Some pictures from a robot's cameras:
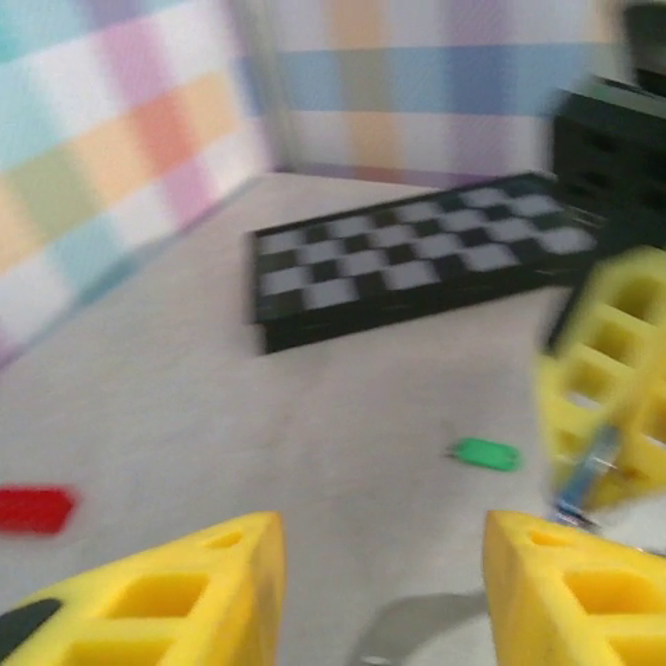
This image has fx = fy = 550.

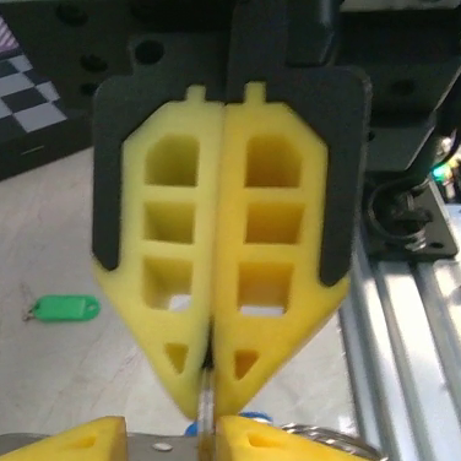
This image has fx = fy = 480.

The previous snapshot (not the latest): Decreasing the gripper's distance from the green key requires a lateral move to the right.
